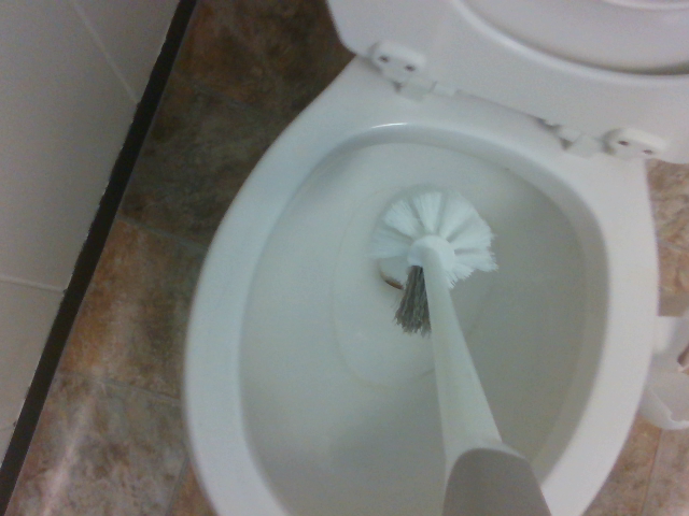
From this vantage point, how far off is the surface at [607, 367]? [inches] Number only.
19.6
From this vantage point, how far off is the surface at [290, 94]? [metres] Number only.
0.857
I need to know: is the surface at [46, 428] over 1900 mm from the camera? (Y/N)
N
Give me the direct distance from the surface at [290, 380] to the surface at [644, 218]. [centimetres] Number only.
31.9
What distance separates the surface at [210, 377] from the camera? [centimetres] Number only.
46.9
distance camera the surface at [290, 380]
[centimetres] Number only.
57.5
